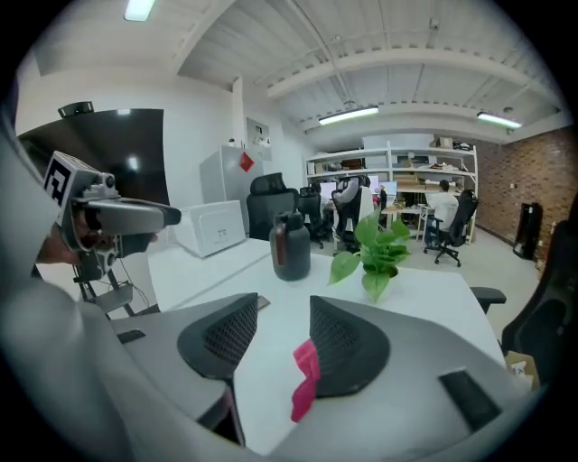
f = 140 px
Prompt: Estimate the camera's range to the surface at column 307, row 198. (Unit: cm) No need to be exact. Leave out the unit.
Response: 217

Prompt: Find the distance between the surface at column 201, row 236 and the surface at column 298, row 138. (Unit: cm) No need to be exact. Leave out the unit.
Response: 322

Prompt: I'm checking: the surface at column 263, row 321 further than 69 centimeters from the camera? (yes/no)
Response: No

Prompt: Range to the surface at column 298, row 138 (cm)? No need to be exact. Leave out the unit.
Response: 286

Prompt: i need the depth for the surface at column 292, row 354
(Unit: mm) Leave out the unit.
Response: 206

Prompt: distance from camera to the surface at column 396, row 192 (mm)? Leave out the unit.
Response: 1780

